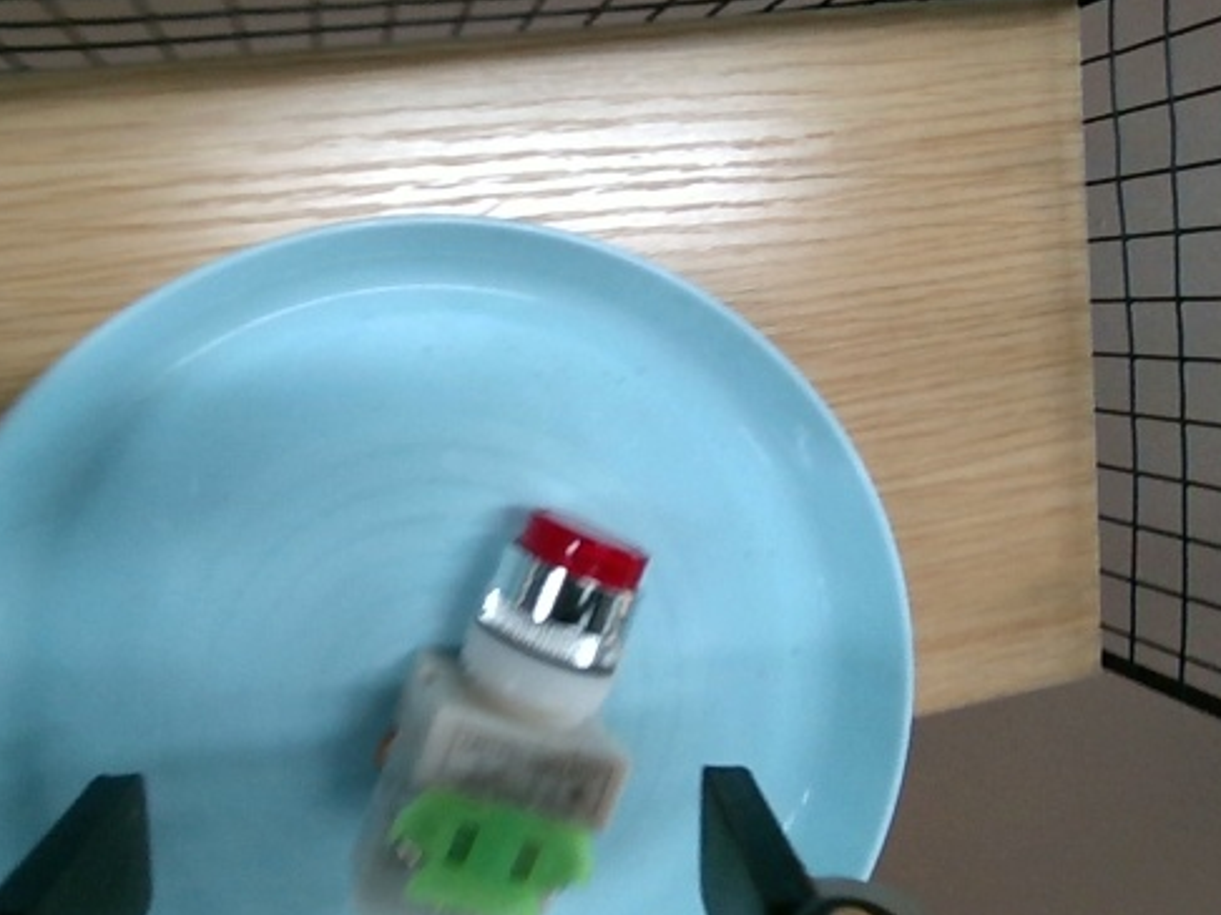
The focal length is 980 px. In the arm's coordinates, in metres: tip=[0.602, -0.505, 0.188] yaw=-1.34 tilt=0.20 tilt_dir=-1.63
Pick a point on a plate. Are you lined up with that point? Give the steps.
Plate: at (182, 569)
Where the gripper would land: (420, 760)
Gap right in the picture ~ -0.041 m
Gap up in the picture ~ 0.034 m
Picture right, in the arm's axes = (cos(yaw), sin(yaw)) = (cos(-1.34), sin(-1.34)) = (0.229, -0.973)
Picture up, in the arm's axes = (-sin(yaw), cos(yaw)) = (0.973, 0.229)
Move = gap right * picture right + gap up * picture up = -0.041 * (0.229, -0.973) + 0.034 * (0.973, 0.229) = (0.024, 0.048) m
Goal = tip + move = (0.602, -0.505) + (0.024, 0.048) = (0.626, -0.457) m
Distance to move = sqrt(0.024**2 + 0.048**2) = 0.054 m
Lined up (within 0.02 m)? 0.054 >= 0.02, so no
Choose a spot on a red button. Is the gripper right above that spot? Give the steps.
Red button: at (513, 750)
Where the gripper would land: (420, 760)
Gap right in the picture ~ 0.017 m
Gap up in the picture ~ 0.000 m
Picture right, in the arm's axes = (cos(yaw), sin(yaw)) = (cos(-1.34), sin(-1.34)) = (0.229, -0.973)
Picture up, in the arm's axes = (-sin(yaw), cos(yaw)) = (0.973, 0.229)
Move = gap right * picture right + gap up * picture up = 0.017 * (0.229, -0.973) + 0.000 * (0.973, 0.229) = (0.004, -0.017) m
Goal = tip + move = (0.602, -0.505) + (0.004, -0.017) = (0.606, -0.522) m
Distance to move = sqrt(0.004**2 + (-0.017)**2) = 0.017 m
Lined up (within 0.02 m)? 0.017 < 0.02, so yes
